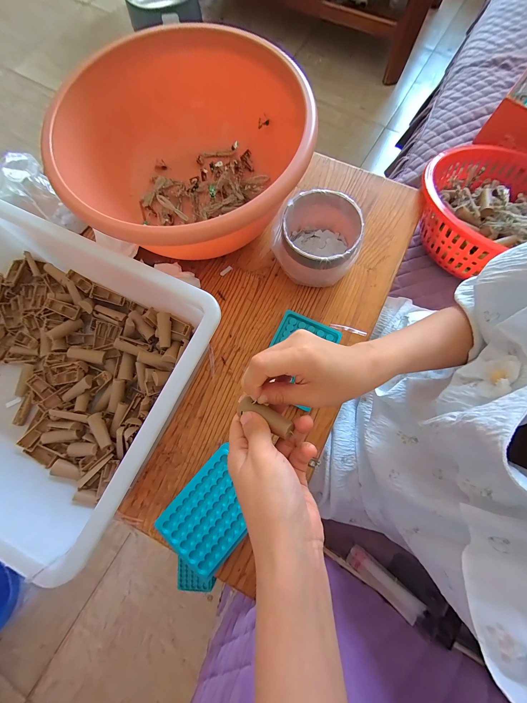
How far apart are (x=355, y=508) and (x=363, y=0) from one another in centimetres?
188.2

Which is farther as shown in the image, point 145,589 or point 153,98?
point 145,589

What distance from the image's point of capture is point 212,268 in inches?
17.78

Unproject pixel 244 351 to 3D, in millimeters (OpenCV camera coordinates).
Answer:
(-30, 0, 417)

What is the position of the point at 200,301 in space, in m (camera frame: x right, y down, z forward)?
(-0.074, -0.058, 0.307)

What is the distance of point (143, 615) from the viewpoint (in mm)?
774

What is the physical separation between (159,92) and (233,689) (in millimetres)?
748

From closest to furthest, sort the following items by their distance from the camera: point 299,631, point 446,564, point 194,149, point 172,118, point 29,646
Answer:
point 299,631, point 446,564, point 172,118, point 194,149, point 29,646

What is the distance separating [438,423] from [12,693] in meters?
1.270

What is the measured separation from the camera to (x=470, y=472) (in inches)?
8.73

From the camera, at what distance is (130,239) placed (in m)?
0.313

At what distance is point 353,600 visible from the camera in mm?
343

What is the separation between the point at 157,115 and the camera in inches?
16.84

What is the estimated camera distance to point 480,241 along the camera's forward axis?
40.1 cm

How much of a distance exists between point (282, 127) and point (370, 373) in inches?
17.90

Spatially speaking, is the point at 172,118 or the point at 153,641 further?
the point at 153,641

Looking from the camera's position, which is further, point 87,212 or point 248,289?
point 248,289

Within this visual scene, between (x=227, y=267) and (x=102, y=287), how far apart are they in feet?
0.657

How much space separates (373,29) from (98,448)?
1873mm

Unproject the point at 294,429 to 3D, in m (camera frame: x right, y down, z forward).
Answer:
(0.026, 0.066, 0.221)

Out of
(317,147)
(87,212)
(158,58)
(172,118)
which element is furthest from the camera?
(317,147)

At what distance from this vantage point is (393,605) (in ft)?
1.273

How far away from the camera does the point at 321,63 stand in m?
1.300
